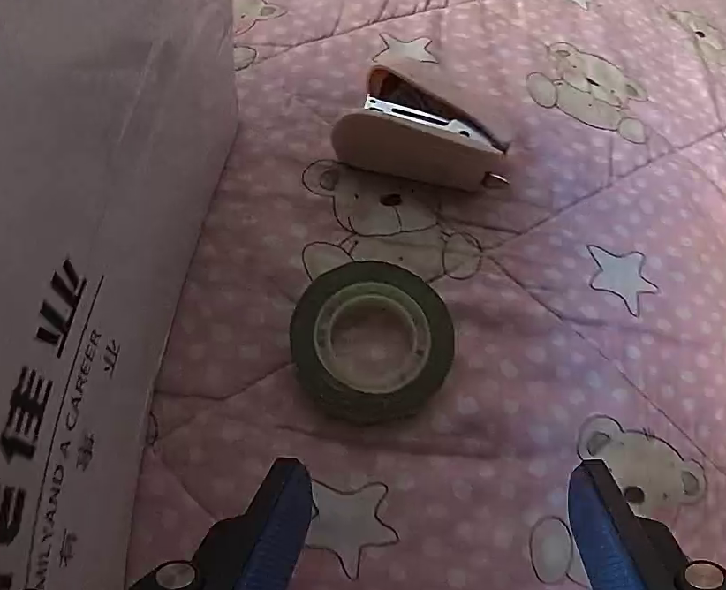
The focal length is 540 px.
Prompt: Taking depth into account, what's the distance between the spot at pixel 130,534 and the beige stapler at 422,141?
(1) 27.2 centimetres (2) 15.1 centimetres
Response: 2

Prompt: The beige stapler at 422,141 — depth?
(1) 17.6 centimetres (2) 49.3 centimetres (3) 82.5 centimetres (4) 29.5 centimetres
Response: 1

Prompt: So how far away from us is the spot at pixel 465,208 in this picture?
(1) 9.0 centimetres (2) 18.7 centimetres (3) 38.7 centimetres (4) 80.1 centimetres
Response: 2

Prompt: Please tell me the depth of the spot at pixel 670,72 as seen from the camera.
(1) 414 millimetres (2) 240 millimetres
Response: 2

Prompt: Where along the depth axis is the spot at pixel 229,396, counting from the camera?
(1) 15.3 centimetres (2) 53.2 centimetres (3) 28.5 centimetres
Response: 1

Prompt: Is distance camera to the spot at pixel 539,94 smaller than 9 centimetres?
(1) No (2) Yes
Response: 1

